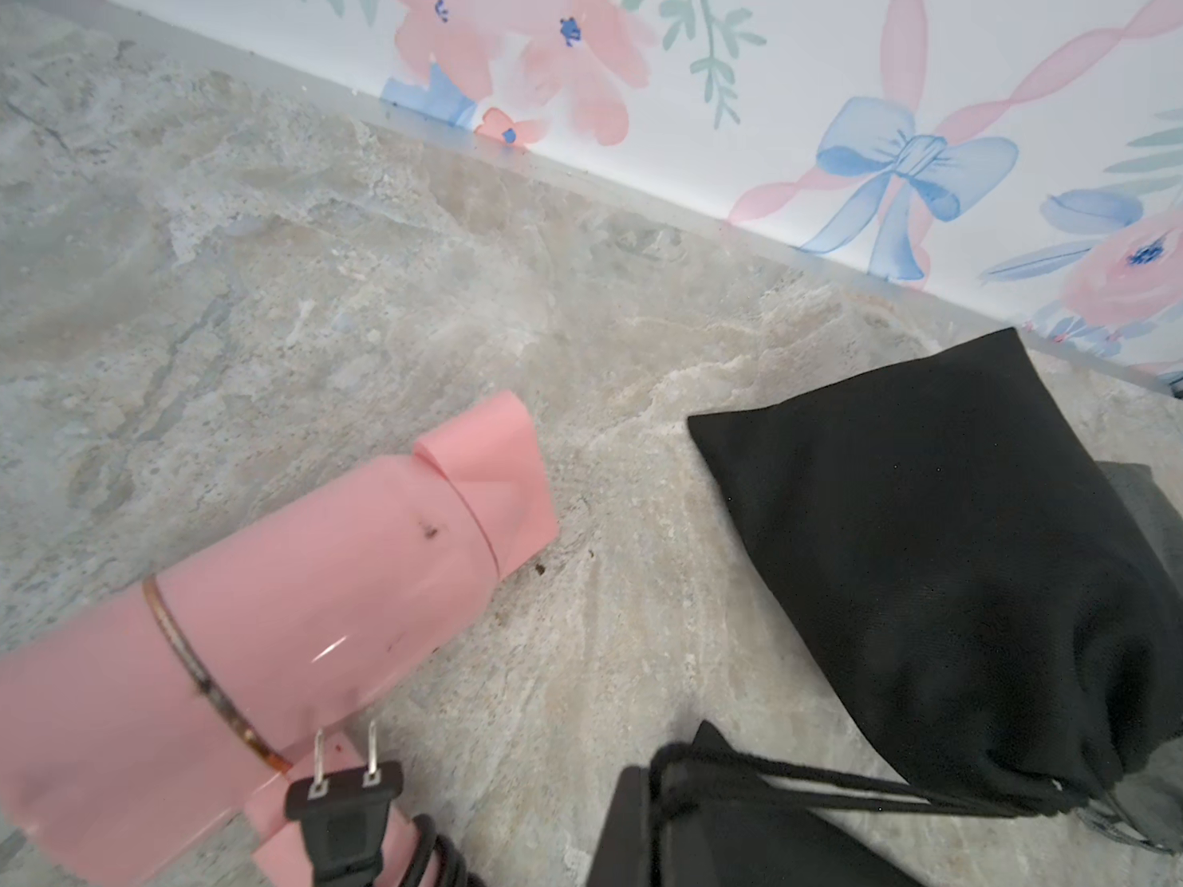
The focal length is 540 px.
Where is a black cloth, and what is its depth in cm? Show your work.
Location: (954, 559)
Edges: (814, 658), (1102, 475)
Size in pixels = √((1102 - 814)² + (658 - 475)²) = 341 px
Real size ≈ 16.0 cm
Depth = focal length · real size / size in pixels = 540 · 16.0 / 341 = 25.3 cm
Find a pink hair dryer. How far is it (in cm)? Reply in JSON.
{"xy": [140, 728], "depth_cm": 13.0}
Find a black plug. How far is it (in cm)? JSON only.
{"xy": [342, 805], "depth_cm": 14.0}
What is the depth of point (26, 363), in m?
0.195
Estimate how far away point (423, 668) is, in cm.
21.1
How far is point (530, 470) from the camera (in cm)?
20.1
